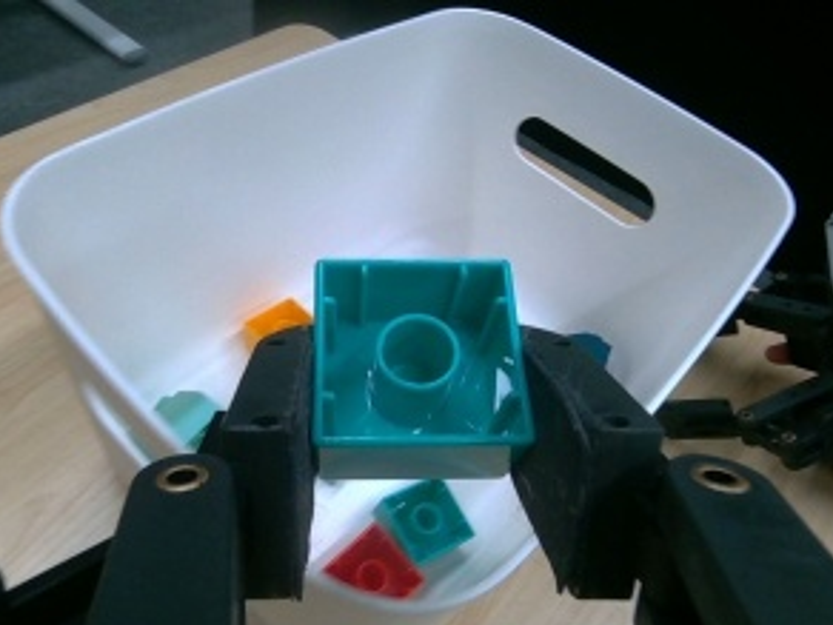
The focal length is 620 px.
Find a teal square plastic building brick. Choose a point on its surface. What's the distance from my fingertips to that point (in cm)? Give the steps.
Where the fingertips would meet: pixel (404, 384), depth: about 11.4 cm
Teal square plastic building brick: pixel (420, 515), depth: about 26.9 cm
Forward = object depth - fingertip depth = 26.9 - 11.4 = 15.5 cm
Right of the fingertips: about 2.0 cm
Down from the fingertips: about 6.7 cm
Distance = sqrt(forward^2 + right^2 + down^2) = sqrt(15.5^2 + 2.0^2 + 6.7^2) = 17.0 cm
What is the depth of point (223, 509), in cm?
6.4
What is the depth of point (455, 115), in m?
0.334
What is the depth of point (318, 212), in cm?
32.0
